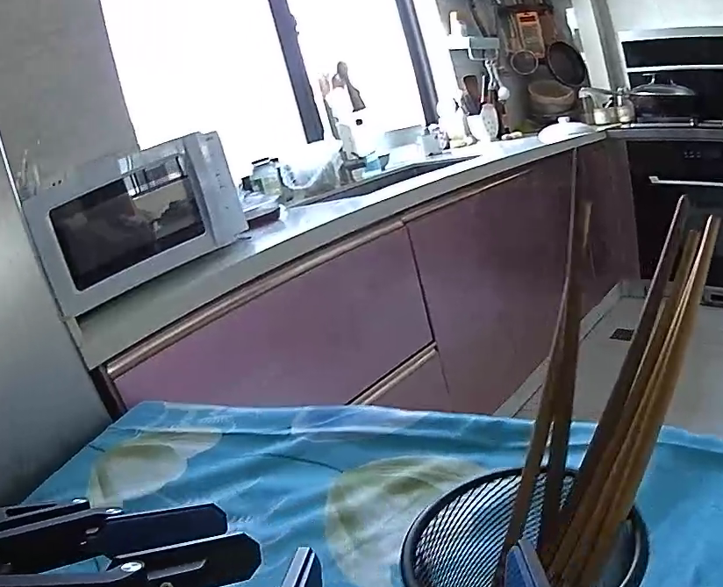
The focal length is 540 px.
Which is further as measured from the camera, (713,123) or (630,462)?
(713,123)

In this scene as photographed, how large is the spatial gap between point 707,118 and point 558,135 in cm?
78.3

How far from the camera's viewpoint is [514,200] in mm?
1596

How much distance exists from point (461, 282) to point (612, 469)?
1.246 m

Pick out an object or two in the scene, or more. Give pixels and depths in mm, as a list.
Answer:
- microwave [136, 225]: 972 mm

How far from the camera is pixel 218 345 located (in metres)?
0.891

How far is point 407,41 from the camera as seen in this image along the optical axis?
2340 millimetres

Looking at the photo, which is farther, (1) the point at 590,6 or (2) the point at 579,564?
(1) the point at 590,6

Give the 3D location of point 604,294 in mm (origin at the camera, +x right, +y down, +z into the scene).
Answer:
(1036, -33, 2170)

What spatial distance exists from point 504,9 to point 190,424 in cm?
268.7

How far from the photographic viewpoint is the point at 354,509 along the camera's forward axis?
35.4cm

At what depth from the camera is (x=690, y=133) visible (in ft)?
6.064

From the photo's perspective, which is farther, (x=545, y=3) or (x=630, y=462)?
(x=545, y=3)

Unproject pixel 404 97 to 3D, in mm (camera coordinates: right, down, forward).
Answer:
(178, -909, 2361)

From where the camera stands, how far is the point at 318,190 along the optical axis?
167.2cm

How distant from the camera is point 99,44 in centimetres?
123.6

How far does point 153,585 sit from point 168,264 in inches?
37.05

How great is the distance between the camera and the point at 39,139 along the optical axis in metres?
1.125
